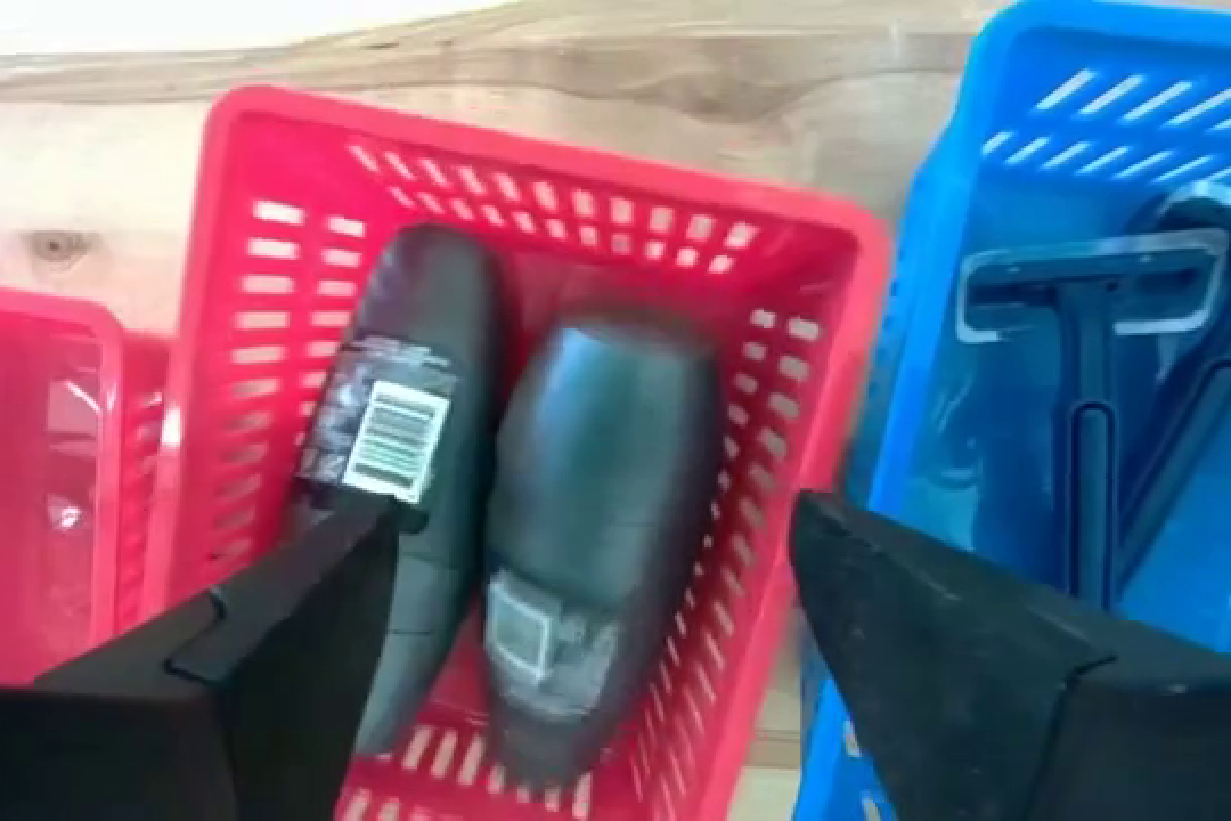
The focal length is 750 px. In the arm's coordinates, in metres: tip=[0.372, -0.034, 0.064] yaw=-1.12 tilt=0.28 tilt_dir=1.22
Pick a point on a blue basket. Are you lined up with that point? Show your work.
Blue basket: pixel (1115, 110)
Spot straight below the gripper: (628, 486)
Offset right in the image ≈ 0.078 m
Offset up in the image ≈ 0.065 m
Image right, in the arm's axes = (cos(yaw), sin(yaw)) = (cos(-1.12), sin(-1.12)) = (0.436, -0.900)
Image up, in the arm's axes = (-sin(yaw), cos(yaw)) = (0.900, 0.436)
Move = offset right × image right + offset up × image up = 0.078 × (0.436, -0.900) + 0.065 × (0.900, 0.436) = (0.093, -0.042) m
Goal = tip + move = (0.372, -0.034) + (0.093, -0.042) = (0.465, -0.076) m
Length of the move = √(0.093² + (-0.042)²) = 0.102 m
Lined up (within 0.02 m)? 0.102 ≥ 0.02, so no
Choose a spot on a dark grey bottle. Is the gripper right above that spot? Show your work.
Dark grey bottle: pixel (614, 418)
Spot straight below the gripper: (628, 486)
Offset right in the image ≈ -0.003 m
Offset up in the image ≈ 0.012 m
Image right, in the arm's axes = (cos(yaw), sin(yaw)) = (cos(-1.12), sin(-1.12)) = (0.436, -0.900)
Image up, in the arm's axes = (-sin(yaw), cos(yaw)) = (0.900, 0.436)
Move = offset right × image right + offset up × image up = -0.003 × (0.436, -0.900) + 0.012 × (0.900, 0.436) = (0.009, 0.008) m
Goal = tip + move = (0.372, -0.034) + (0.009, 0.008) = (0.381, -0.026) m
Length of the move = √(0.009² + 0.008²) = 0.012 m
Lined up (within 0.02 m)? 0.012 < 0.02, so yes
